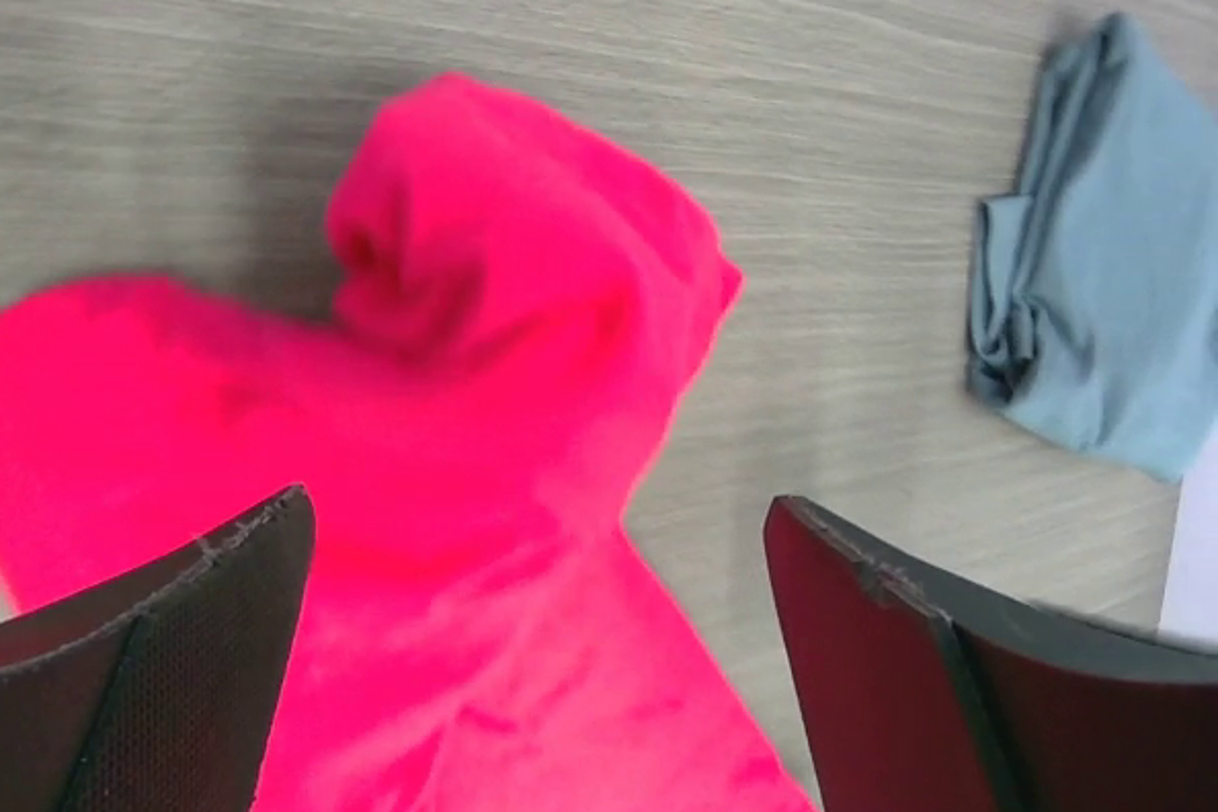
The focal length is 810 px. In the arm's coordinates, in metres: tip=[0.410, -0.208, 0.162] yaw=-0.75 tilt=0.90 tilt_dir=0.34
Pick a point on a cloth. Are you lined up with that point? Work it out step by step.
Cloth: pixel (1098, 259)
Spot straight below the gripper: (369, 439)
Error right in the picture ≈ 0.411 m
Error up in the picture ≈ 0.070 m
Picture right, in the arm's axes = (cos(yaw), sin(yaw)) = (cos(-0.75), sin(-0.75)) = (0.732, -0.682)
Picture up, in the arm's axes = (-sin(yaw), cos(yaw)) = (0.682, 0.732)
Move = error right * picture right + error up * picture up = 0.411 * (0.732, -0.682) + 0.070 * (0.682, 0.732) = (0.349, -0.229) m
New position = tip + move = (0.410, -0.208) + (0.349, -0.229) = (0.759, -0.437) m
Distance to move = sqrt(0.349^2 + (-0.229)^2) = 0.417 m
Lined up (within 0.02 m)? 0.417 >= 0.02, so no
